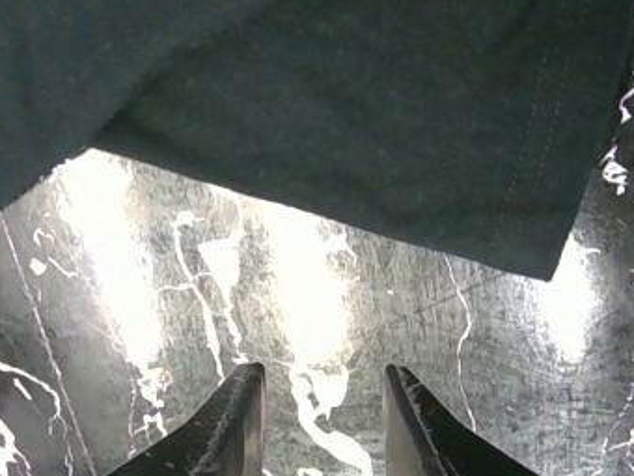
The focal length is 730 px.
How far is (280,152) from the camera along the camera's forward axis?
9.47 inches

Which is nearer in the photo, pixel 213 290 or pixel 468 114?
pixel 468 114

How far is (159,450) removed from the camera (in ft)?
0.32

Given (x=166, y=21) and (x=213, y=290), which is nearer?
(x=166, y=21)

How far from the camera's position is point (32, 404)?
32.1 centimetres

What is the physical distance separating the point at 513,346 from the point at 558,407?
1.11 inches

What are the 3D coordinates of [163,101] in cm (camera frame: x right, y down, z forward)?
(-5.1, -4.5, 24.6)

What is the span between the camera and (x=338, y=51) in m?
0.22

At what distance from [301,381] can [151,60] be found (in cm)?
12.5

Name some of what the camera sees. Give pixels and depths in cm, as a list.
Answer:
- sleeve hem (567, 146): 21.4 cm

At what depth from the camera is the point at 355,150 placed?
0.23 metres

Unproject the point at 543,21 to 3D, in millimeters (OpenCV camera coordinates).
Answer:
(62, -59, 204)

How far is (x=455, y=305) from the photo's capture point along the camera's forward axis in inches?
9.59

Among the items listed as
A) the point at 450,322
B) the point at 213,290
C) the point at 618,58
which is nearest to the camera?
the point at 618,58

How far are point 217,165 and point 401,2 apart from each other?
8.0cm

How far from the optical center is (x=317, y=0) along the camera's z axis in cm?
22.0

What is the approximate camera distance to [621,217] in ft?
0.71

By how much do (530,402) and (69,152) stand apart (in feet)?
0.61
